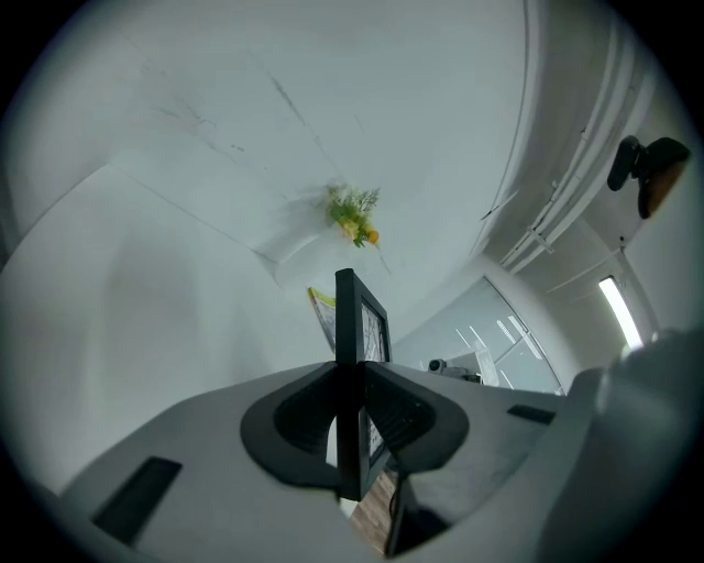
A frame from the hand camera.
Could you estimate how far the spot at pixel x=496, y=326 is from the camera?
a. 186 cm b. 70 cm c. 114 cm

a

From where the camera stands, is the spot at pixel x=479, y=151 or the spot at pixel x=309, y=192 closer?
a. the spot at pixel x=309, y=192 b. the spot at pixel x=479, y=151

a

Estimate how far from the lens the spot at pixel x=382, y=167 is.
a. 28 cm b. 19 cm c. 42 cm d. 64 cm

c

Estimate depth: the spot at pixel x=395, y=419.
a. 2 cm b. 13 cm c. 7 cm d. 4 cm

c

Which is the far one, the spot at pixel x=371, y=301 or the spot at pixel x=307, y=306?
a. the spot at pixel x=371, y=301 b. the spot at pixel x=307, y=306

b

